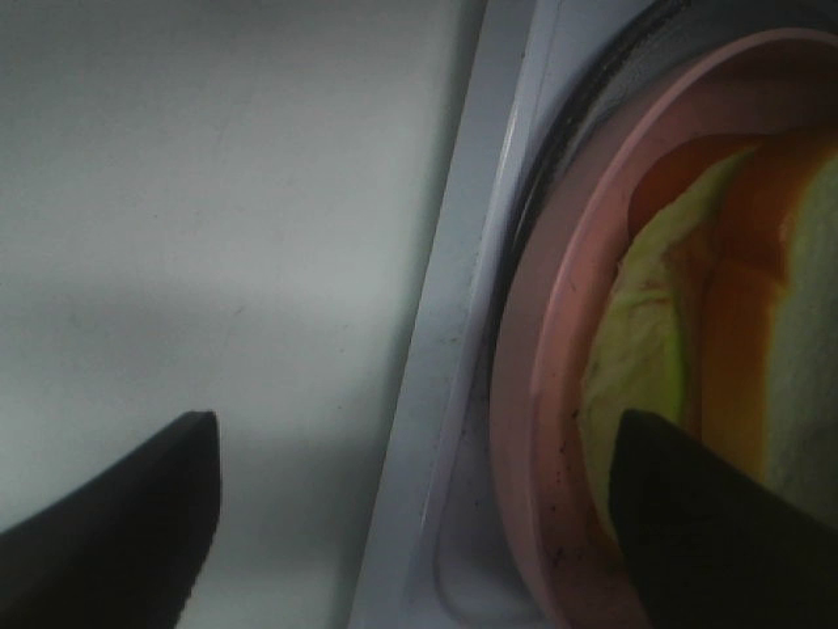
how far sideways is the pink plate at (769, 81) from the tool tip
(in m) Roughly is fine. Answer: 0.12 meters right, more or less.
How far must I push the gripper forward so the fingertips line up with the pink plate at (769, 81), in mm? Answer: That'd be 127 millimeters.
